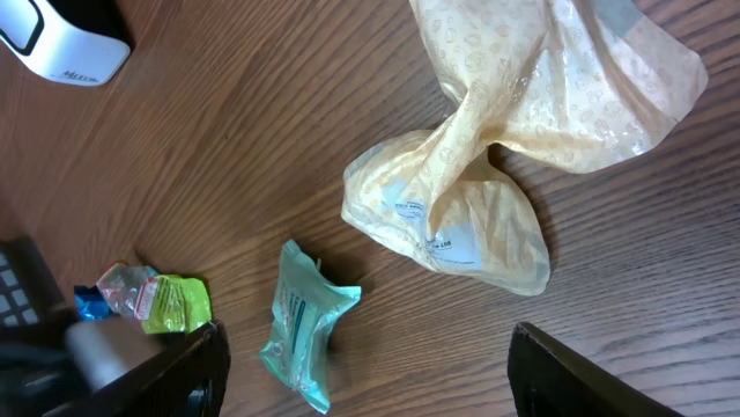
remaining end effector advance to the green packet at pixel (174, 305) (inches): 10.4
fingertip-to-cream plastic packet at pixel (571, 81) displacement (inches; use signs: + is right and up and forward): (3.5, 2.1, 3.9)
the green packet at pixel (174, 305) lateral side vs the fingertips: left
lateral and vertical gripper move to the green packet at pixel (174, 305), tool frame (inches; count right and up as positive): (-8.7, -8.1)
